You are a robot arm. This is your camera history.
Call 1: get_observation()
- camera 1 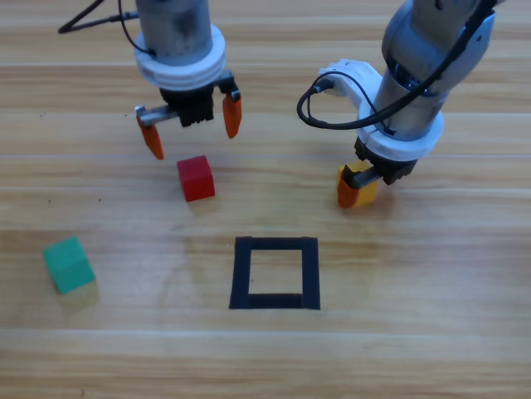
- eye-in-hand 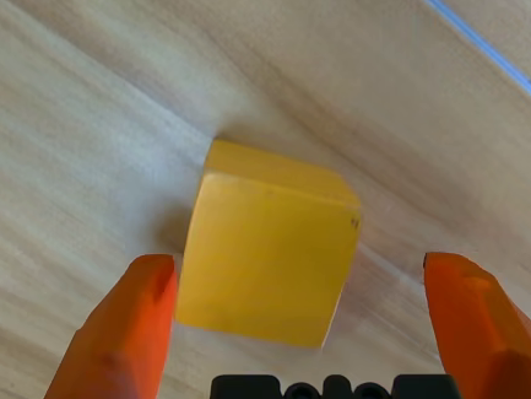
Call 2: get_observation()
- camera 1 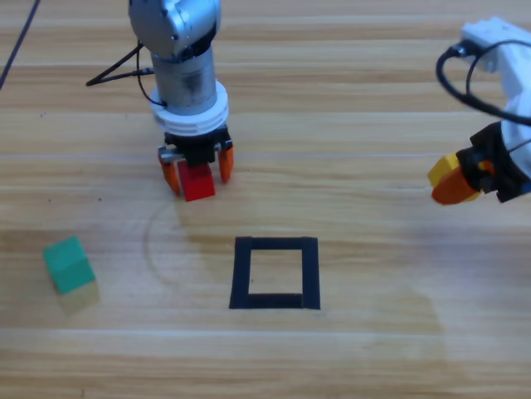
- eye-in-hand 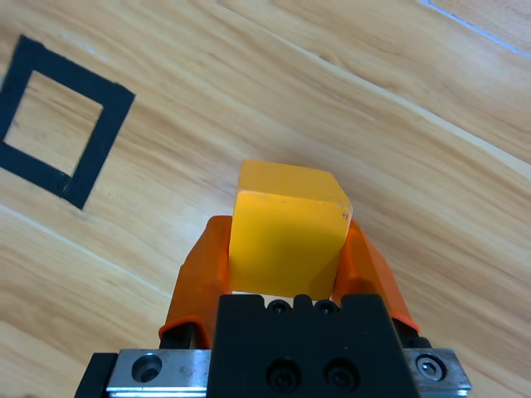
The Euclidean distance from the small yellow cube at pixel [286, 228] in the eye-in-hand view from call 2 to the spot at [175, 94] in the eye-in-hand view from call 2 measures 174 mm.
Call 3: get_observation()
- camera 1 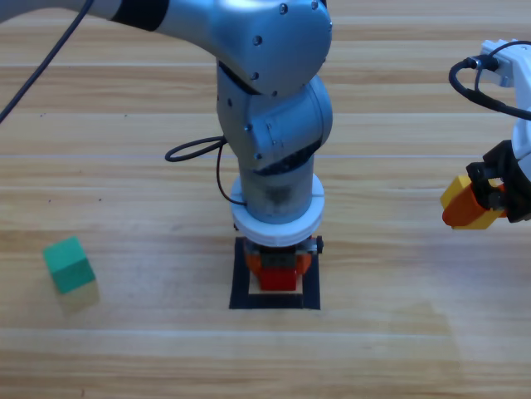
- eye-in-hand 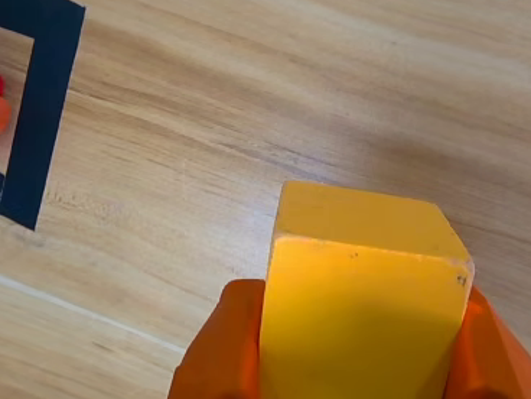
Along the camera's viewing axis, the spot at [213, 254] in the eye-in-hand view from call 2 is 118 mm out.
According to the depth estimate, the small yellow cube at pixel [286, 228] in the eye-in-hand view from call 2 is 121 mm from the camera.
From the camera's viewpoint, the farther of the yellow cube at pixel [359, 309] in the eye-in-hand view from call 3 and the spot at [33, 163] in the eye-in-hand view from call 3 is the spot at [33, 163] in the eye-in-hand view from call 3.
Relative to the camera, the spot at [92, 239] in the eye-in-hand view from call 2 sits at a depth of 262 mm.
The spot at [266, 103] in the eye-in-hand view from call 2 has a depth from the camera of 243 mm.
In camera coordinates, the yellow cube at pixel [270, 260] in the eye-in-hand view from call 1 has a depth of 113 mm.
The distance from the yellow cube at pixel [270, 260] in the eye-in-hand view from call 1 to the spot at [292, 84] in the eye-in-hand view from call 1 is 54 mm.
